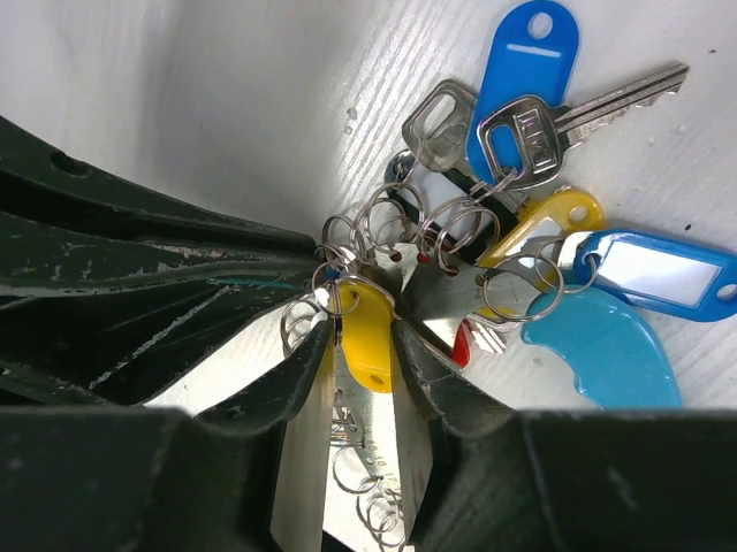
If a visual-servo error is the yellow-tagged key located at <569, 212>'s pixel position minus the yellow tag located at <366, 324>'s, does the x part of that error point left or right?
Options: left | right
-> right
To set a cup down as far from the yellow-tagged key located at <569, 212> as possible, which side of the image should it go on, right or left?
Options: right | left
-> left
